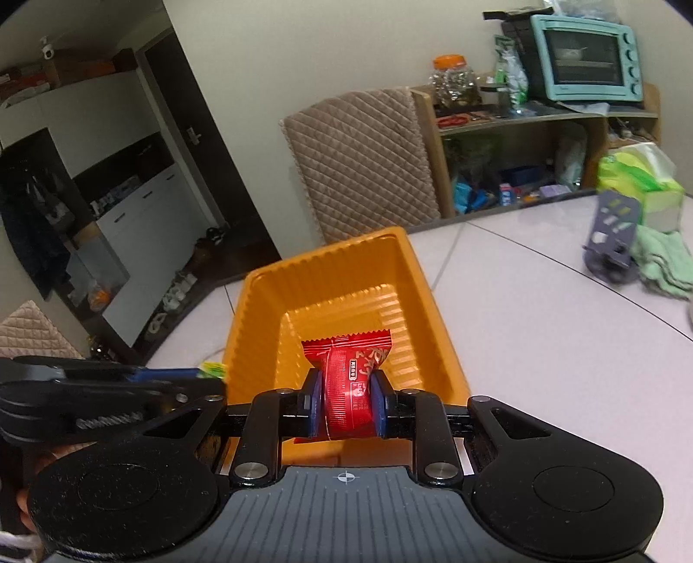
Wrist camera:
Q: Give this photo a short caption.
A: Gripper holding a snack over a table
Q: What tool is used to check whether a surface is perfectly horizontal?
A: A spirit level
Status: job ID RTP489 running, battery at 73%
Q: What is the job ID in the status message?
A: RTP489
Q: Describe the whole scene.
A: A black gripper holds a shiny wrapped packet in front of an orange plastic bin on a white table. Behind it are a quilted chair and a wooden shelf with a toaster oven, jars and other household items. On the left, there is an entryway with white cabinets, shoes and a dark door.
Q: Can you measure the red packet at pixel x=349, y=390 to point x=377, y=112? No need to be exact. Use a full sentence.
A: The red packet at pixel x=349, y=390 and point x=377, y=112 sit about 987 mm from each other.
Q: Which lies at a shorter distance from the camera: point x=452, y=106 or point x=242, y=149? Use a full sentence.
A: Of point x=452, y=106 and point x=242, y=149, the camera is closer to point x=452, y=106.
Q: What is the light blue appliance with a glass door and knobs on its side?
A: A toaster oven
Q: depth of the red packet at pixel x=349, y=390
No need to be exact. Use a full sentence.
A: Relative to the camera, the red packet at pixel x=349, y=390 sits at a depth of 129 mm.
